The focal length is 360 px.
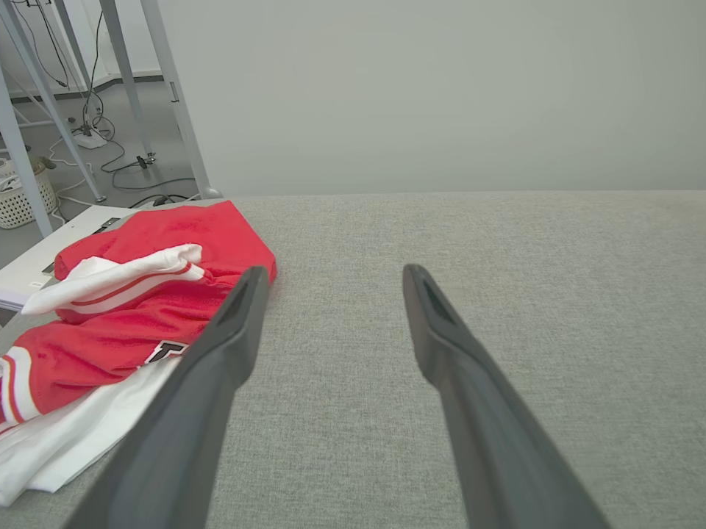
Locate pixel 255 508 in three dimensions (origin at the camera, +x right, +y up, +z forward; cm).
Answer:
(-5.3, -13.4, 19.4)

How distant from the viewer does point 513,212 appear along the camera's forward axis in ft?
1.342

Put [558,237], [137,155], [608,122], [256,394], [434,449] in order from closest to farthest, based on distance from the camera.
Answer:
1. [434,449]
2. [256,394]
3. [558,237]
4. [608,122]
5. [137,155]

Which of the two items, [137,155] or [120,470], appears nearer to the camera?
[120,470]

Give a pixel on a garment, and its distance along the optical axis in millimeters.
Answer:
[129,308], 258 millimeters

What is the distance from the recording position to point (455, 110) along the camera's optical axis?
1.945 ft

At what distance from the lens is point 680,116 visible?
1.888 ft

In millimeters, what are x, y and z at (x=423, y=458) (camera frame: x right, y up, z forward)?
(40, -111, 211)

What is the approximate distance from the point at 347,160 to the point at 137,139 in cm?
152.2

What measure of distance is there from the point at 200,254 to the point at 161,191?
1180 millimetres

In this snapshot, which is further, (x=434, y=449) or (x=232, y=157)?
(x=232, y=157)

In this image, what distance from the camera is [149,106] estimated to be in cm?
205.6

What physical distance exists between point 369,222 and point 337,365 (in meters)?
0.185

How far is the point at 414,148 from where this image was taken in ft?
2.103

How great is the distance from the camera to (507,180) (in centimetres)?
66.7

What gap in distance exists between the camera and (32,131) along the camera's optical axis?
1.858 m

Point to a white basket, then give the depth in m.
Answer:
(11,198), 1.014 m

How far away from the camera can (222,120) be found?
0.627 metres

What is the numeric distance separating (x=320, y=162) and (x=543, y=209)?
396 millimetres
